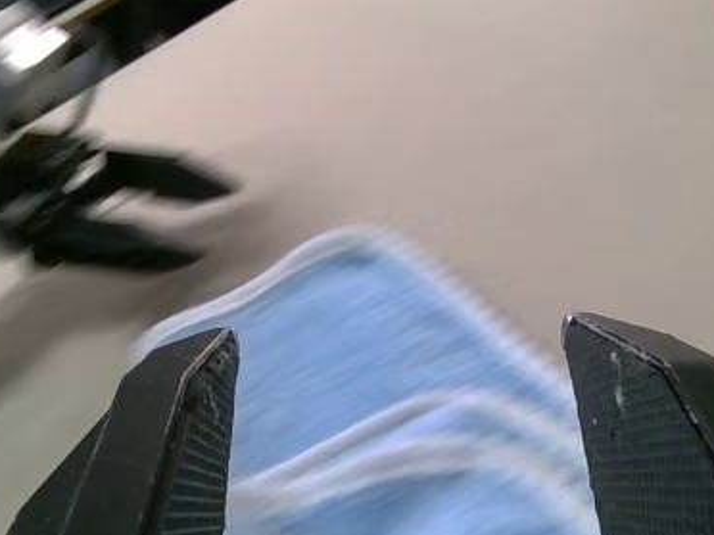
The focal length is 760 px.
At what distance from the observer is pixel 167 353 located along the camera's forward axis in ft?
0.270

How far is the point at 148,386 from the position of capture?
7.6 centimetres

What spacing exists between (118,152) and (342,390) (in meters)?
0.188

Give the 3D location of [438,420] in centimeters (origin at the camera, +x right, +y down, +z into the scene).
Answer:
(2.3, 4.4, 21.5)

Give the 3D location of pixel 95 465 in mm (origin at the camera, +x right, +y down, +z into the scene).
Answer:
(-23, 18, 66)

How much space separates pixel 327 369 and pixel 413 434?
4.8 centimetres

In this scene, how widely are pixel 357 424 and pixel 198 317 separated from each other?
10.1 cm

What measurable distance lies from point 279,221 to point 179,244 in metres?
0.061

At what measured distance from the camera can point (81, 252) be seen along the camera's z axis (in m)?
0.339

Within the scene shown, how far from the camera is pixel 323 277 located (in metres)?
0.291

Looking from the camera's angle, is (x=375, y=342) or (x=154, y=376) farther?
(x=375, y=342)

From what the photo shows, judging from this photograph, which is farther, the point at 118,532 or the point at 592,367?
the point at 592,367

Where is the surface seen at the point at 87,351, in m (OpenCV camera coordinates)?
(-0.122, 0.039, 0.338)

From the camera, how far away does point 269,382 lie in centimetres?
25.8

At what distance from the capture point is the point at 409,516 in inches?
7.63

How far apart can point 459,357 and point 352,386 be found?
0.036 metres

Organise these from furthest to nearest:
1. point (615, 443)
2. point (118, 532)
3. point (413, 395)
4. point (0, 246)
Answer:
point (0, 246) > point (413, 395) > point (615, 443) > point (118, 532)

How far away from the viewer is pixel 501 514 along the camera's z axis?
184mm

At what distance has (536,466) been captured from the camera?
7.55 inches

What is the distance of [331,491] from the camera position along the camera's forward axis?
0.210m

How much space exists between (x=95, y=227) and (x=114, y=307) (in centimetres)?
4.2

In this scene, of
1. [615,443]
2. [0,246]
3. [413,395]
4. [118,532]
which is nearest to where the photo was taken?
[118,532]

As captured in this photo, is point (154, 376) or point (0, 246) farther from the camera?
point (0, 246)
